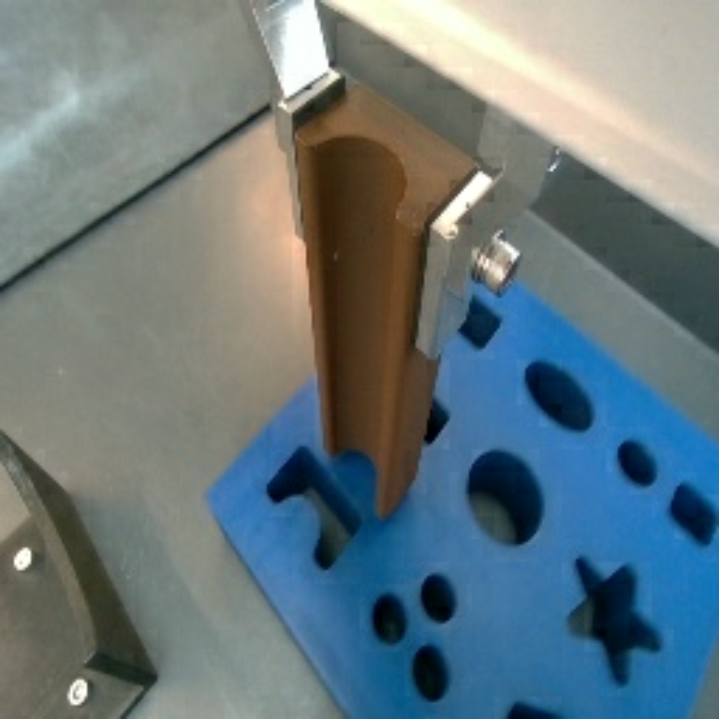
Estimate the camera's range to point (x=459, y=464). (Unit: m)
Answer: ~0.248m.
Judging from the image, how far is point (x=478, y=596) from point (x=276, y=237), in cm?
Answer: ~27.8cm.
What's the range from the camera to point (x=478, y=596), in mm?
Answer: ~218mm.
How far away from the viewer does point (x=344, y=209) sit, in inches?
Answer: ~5.4in.
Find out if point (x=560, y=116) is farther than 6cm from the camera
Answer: Yes.
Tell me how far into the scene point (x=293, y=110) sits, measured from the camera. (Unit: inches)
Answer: ~4.8in.
